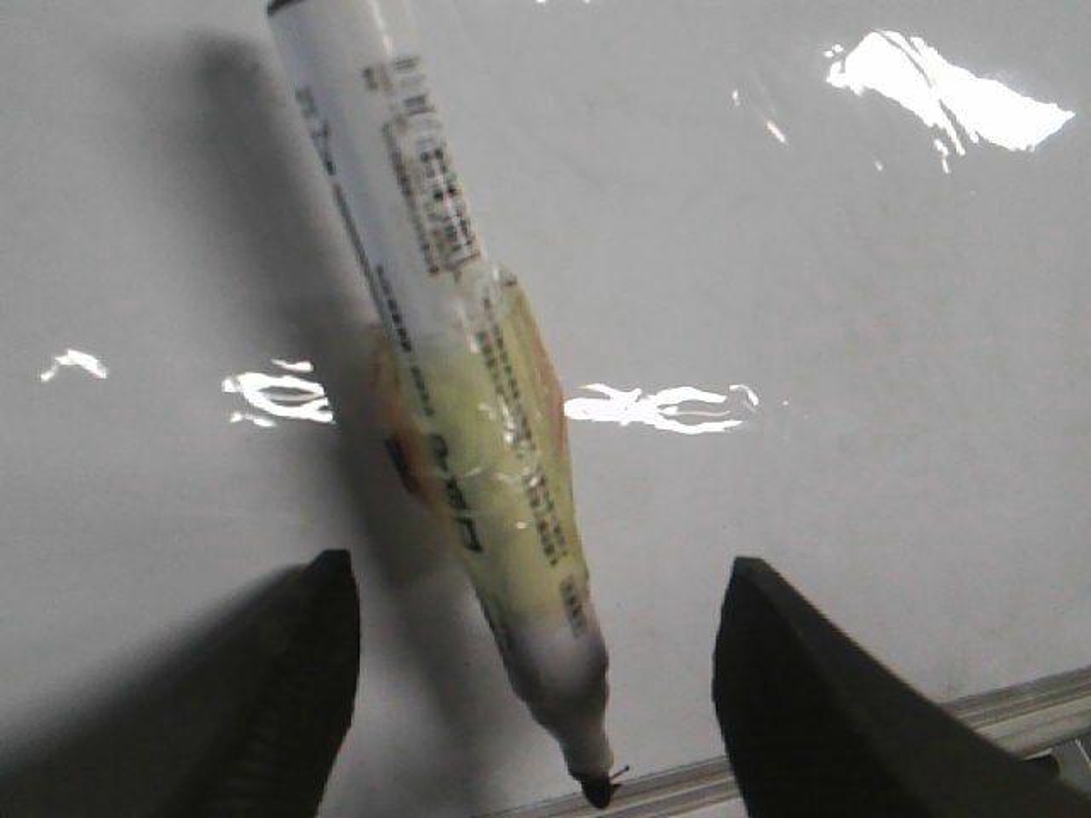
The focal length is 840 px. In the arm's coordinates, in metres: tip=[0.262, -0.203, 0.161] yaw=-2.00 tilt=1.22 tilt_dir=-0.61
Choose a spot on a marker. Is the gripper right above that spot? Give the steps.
Marker: pixel (461, 391)
Going straight down, the gripper lands at: (543, 613)
Gap right in the picture ≈ -0.024 m
Gap up in the picture ≈ 0.013 m
Picture right, in the arm's axes = (cos(yaw), sin(yaw)) = (cos(-2.00), sin(-2.00)) = (-0.416, -0.909)
Picture up, in the arm's axes = (-sin(yaw), cos(yaw)) = (0.909, -0.416)
Move = gap right × picture right + gap up × picture up = -0.024 × (-0.416, -0.909) + 0.013 × (0.909, -0.416) = (0.022, 0.016) m
Target = tip + move = (0.262, -0.203) + (0.022, 0.016) = (0.284, -0.187) m
Length of the move = √(0.022² + 0.016²) = 0.027 m
Lined up (within 0.02 m)? 0.027 ≥ 0.02, so no
